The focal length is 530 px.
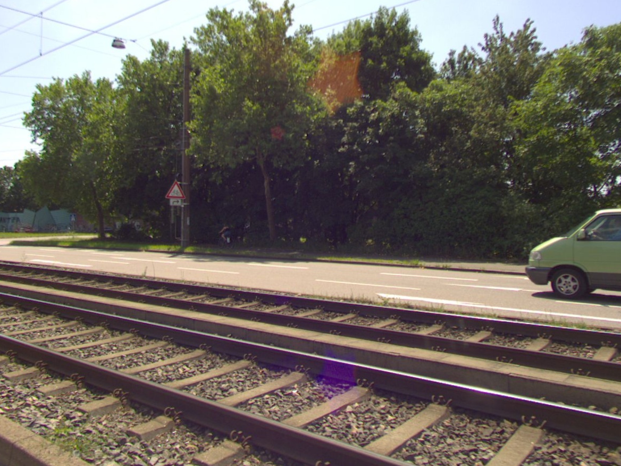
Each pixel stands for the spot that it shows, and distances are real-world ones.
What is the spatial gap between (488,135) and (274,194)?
15.0 metres

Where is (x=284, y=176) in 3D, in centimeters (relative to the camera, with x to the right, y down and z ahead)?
(-197, -408, 3945)

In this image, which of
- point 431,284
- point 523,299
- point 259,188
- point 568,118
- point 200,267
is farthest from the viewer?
point 259,188

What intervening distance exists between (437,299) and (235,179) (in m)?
33.6

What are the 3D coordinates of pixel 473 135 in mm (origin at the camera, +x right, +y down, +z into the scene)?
(7205, -4230, 23943)

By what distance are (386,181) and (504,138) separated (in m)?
5.88

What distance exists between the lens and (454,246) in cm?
2392

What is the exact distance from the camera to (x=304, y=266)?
2084 centimetres

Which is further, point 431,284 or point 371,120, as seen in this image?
point 371,120

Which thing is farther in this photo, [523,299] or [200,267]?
[200,267]

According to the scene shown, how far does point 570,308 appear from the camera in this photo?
1002 centimetres

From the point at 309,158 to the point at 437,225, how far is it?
29.8ft

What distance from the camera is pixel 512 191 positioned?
85.3 feet

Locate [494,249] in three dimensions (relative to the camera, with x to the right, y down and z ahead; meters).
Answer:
(7.66, 0.63, 22.83)

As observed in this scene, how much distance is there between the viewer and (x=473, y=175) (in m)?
23.6

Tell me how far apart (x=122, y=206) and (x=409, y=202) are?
25.6 metres

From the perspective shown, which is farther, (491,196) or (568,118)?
(491,196)

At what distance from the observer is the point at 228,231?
1415 inches

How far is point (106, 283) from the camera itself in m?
12.1

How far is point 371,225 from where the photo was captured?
28684 mm

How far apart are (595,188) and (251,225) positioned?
2167 centimetres

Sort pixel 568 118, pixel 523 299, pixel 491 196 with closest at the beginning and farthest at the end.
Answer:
pixel 523 299 < pixel 568 118 < pixel 491 196

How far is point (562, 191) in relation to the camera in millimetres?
21637
